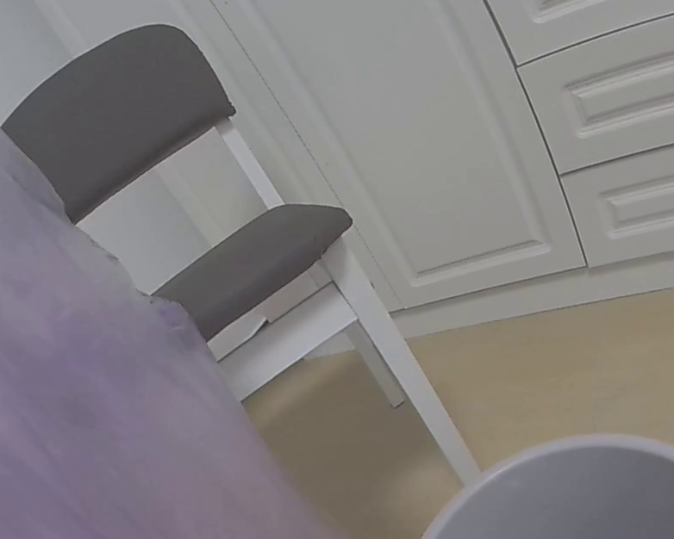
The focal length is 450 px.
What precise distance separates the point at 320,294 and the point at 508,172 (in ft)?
1.624

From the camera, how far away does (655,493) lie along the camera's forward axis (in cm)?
23.2

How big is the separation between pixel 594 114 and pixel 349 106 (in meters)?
0.398

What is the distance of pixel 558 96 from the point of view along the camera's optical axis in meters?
0.630

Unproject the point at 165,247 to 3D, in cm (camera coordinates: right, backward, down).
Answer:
(-45.6, -119.9, -7.2)

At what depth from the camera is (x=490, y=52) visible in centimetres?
65.1

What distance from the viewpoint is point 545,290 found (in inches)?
32.23

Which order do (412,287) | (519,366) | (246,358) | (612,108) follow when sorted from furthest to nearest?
1. (412,287)
2. (519,366)
3. (612,108)
4. (246,358)

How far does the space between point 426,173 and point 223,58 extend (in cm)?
43.6

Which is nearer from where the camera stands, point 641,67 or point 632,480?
point 632,480

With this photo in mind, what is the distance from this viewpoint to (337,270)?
14.95 inches

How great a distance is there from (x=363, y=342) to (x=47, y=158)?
0.592 meters

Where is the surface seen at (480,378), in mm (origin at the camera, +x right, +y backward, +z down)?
(263, -773, 191)

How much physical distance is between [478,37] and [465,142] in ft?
0.554

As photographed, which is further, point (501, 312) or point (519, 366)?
point (501, 312)

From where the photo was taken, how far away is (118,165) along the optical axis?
0.642 metres

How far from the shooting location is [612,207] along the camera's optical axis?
673mm

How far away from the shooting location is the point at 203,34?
32.77 inches

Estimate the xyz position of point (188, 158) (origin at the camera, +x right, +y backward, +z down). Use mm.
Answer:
(-330, -1014, -256)

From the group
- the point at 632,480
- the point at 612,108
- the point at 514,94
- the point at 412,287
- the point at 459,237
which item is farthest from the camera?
the point at 412,287

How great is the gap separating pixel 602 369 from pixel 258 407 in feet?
2.913

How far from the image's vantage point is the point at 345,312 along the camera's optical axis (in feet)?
1.276

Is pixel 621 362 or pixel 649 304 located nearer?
pixel 621 362
